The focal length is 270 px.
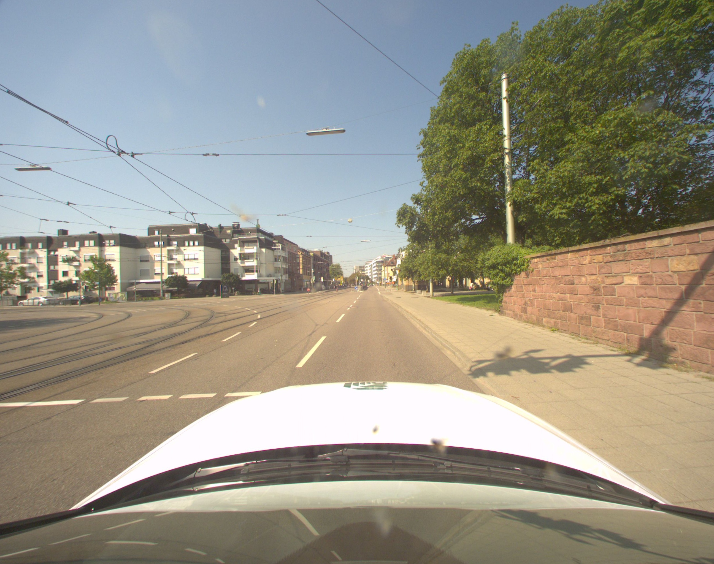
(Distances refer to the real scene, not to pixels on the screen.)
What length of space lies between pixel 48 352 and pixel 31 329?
8.27m

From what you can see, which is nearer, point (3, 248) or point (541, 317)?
point (541, 317)

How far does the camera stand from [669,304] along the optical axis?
4.23 metres

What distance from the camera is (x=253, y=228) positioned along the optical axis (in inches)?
2436

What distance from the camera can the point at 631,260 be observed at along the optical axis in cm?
483

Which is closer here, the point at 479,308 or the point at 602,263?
the point at 602,263

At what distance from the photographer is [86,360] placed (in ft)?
20.6

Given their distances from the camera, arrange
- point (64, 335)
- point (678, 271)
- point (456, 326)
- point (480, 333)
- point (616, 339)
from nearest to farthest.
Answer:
point (678, 271) → point (616, 339) → point (480, 333) → point (456, 326) → point (64, 335)

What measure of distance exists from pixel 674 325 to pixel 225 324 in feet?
43.7

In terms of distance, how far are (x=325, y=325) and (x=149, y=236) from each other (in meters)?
60.3

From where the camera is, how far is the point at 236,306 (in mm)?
22998

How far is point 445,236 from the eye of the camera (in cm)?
1624

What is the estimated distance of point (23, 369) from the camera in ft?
18.9

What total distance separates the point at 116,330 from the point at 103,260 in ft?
143

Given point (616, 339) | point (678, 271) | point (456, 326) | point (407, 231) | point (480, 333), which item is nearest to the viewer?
point (678, 271)

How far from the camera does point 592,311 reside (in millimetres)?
5745

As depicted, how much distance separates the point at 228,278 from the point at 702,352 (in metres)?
58.6

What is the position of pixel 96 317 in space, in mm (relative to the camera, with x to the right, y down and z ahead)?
(-18247, 2480, 18345)

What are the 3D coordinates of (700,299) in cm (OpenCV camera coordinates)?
(485, 27, 383)

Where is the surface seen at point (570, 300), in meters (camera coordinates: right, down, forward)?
(4.95, 0.46, 6.33)

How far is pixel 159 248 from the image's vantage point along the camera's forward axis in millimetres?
52709

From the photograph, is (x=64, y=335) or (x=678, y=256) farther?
(x=64, y=335)

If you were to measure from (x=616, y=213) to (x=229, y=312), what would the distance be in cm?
2488
